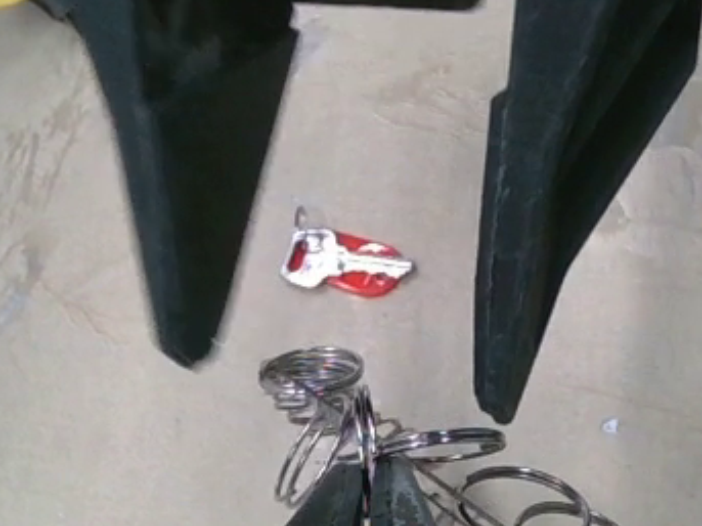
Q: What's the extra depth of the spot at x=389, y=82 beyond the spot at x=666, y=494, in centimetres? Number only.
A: 12
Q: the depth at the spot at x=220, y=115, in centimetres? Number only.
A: 15
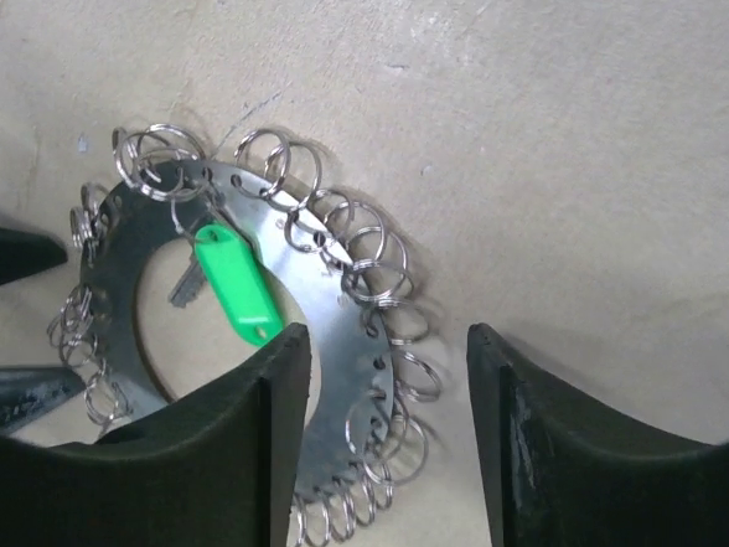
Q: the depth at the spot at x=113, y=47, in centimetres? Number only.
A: 19
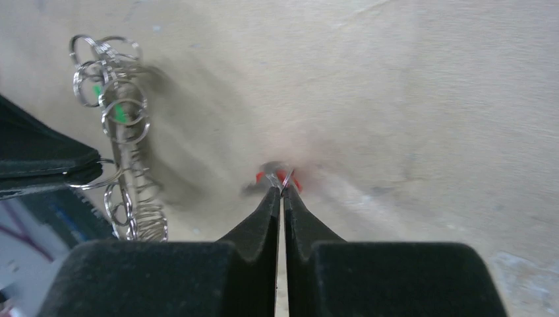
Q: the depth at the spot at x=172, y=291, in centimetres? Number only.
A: 3
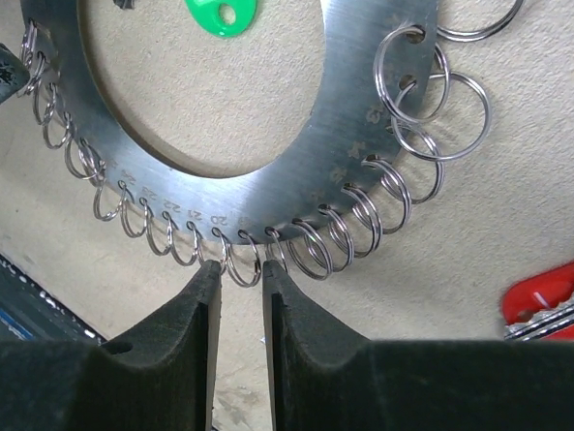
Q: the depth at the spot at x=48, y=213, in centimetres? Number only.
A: 21
